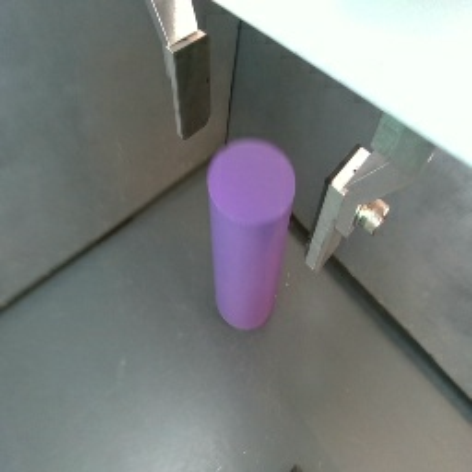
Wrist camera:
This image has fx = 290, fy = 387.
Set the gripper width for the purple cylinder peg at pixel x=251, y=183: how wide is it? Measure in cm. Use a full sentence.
A gripper closing on the purple cylinder peg at pixel x=251, y=183 needs an opening of about 4.3 centimeters.
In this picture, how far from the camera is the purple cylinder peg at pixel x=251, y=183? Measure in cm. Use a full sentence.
Measured from the camera, the purple cylinder peg at pixel x=251, y=183 is 16.4 centimeters away.
